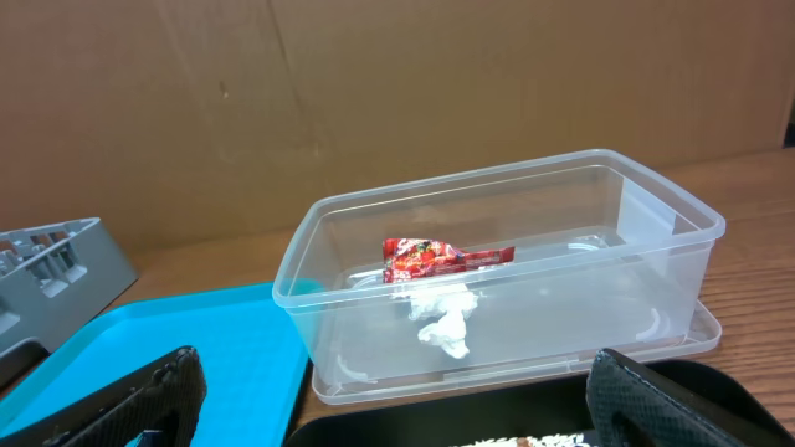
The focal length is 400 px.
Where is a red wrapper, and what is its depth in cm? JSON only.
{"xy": [417, 258], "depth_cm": 41.6}
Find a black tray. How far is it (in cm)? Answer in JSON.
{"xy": [539, 409], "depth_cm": 25.4}
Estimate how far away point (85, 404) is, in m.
0.065
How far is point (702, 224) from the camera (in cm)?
27.3
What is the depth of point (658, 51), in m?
0.516
